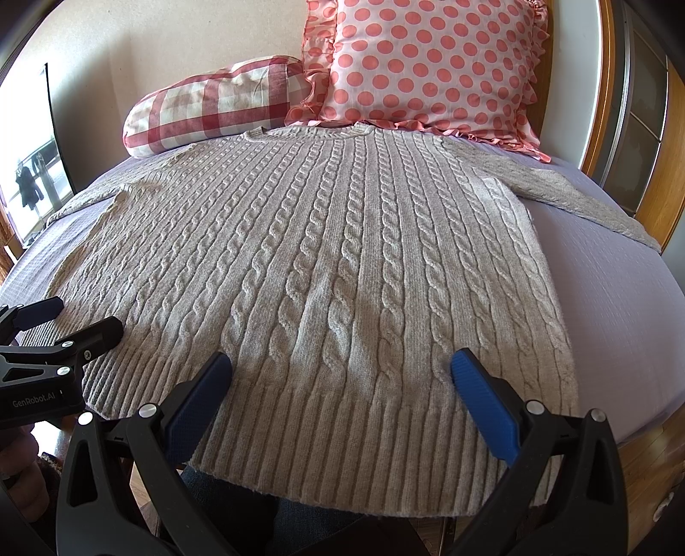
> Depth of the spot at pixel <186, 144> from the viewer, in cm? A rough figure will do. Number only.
41
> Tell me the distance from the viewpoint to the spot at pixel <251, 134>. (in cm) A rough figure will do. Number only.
40
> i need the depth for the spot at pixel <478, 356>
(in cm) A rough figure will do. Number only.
11
